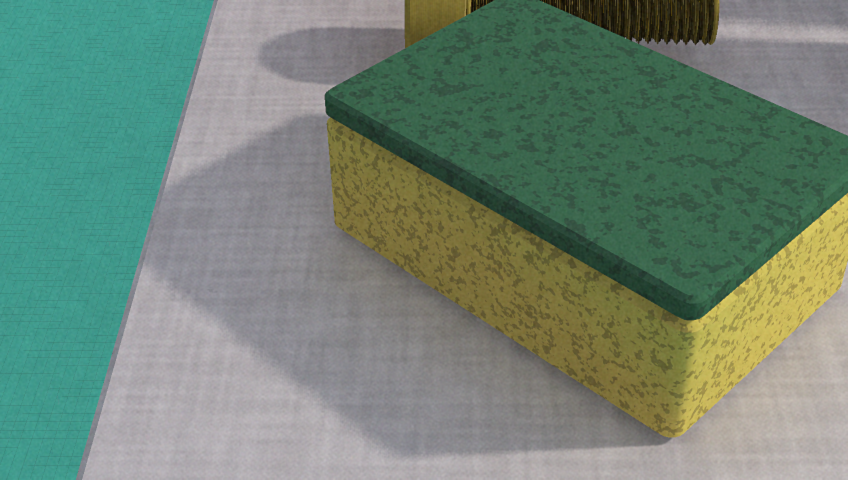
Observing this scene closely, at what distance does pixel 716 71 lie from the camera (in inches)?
13.55

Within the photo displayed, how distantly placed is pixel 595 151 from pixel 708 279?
1.66 inches

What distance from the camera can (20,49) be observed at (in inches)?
77.16

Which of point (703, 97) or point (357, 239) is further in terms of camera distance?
point (357, 239)

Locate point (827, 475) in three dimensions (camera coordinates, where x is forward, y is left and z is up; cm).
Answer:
(23.5, -7.6, -4.4)

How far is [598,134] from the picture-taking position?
256mm

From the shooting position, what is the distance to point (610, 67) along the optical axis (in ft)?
0.91

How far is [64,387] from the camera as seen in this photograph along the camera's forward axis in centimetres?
139.7

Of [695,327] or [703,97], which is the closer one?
[695,327]

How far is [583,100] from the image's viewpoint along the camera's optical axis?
0.27 meters

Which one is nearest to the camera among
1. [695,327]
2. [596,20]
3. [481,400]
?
[695,327]

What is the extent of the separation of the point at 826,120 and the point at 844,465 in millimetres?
118

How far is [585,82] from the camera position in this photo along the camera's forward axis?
27.1 centimetres

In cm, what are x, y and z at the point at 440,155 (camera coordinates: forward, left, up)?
(25.2, -0.3, 1.7)

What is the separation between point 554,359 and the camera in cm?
25.5

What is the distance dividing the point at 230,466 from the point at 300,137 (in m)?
0.11

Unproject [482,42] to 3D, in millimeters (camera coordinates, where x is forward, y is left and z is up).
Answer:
(285, -13, 45)

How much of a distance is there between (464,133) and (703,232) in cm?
5.4

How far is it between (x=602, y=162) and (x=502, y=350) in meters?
0.04

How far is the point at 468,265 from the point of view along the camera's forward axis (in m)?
0.26

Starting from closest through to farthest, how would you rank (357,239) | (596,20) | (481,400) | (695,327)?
(695,327) → (481,400) → (357,239) → (596,20)

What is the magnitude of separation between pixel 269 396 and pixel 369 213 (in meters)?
0.05

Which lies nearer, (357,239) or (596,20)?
(357,239)
